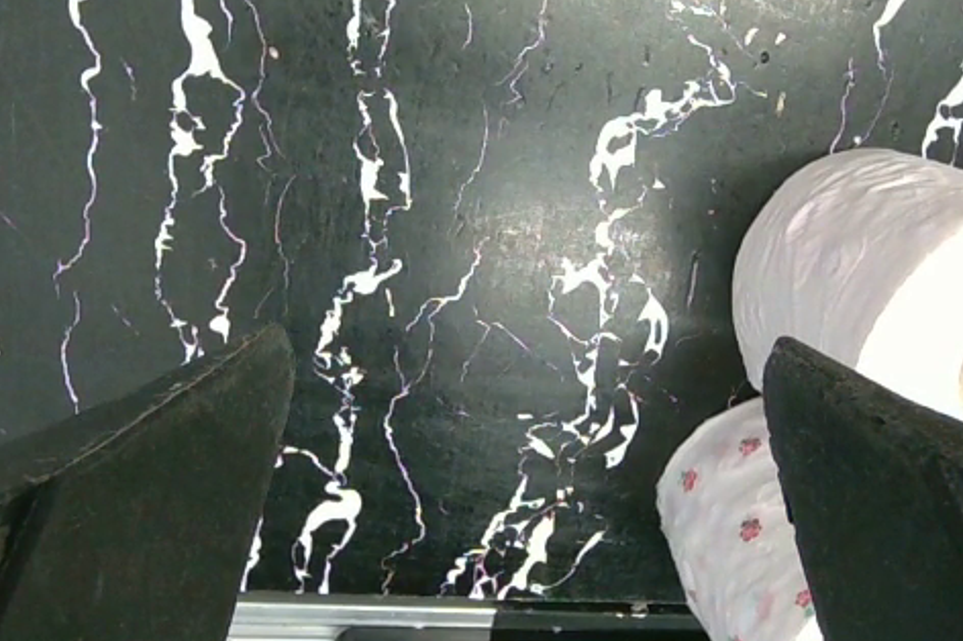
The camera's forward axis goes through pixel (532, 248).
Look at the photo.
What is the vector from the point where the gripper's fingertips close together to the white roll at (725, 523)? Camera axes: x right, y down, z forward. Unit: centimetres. (7.4, 8.3, 14.6)
